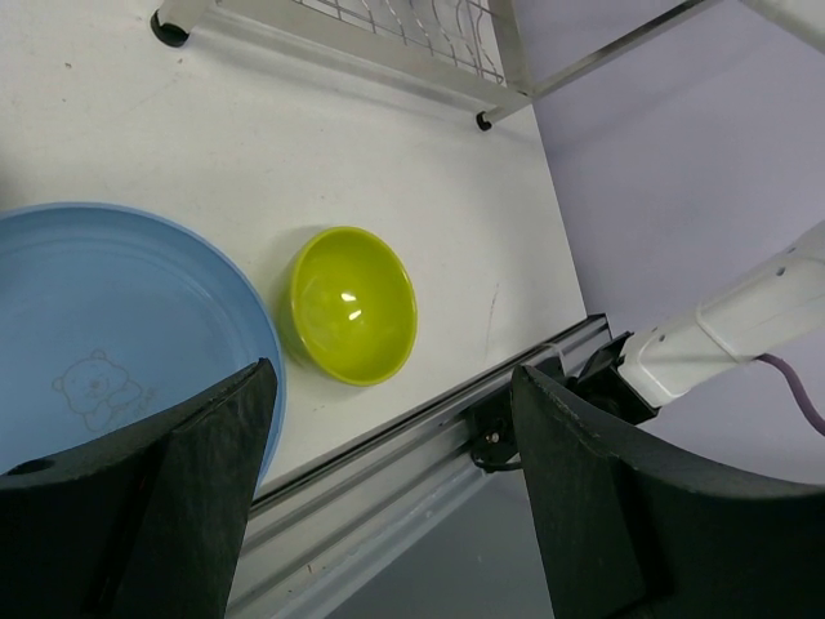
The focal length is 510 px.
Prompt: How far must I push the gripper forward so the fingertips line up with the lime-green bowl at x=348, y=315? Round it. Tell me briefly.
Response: Approximately 17 centimeters.

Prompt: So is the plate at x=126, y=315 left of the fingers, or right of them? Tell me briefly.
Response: Should be left.

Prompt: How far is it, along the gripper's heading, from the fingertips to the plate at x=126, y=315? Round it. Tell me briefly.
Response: 10 centimeters from the fingertips.

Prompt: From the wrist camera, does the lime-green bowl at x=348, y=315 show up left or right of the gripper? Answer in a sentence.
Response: Pretty sure it's left.

